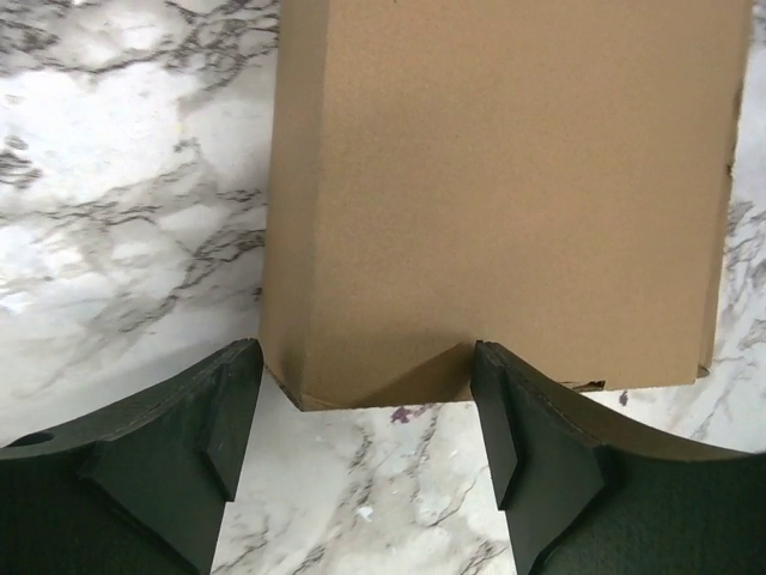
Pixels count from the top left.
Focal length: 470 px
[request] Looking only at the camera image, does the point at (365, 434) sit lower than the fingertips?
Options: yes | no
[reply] yes
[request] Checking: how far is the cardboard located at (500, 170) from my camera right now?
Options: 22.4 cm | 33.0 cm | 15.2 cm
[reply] 15.2 cm
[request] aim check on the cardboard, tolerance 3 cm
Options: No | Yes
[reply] No
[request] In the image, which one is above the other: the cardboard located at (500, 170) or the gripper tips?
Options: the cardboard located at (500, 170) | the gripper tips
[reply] the cardboard located at (500, 170)
